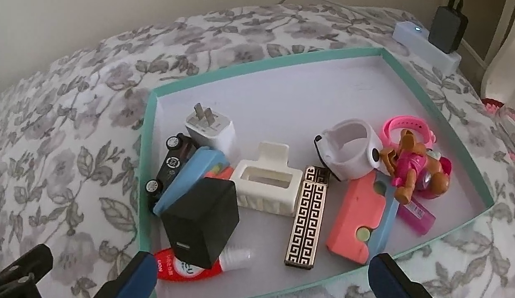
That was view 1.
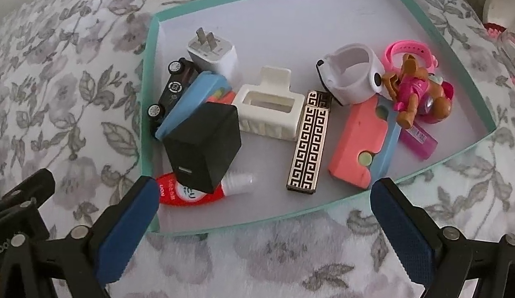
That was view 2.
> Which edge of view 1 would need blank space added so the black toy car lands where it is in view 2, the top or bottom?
bottom
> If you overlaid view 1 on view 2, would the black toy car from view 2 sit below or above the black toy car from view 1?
above
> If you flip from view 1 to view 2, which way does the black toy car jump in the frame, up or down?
up
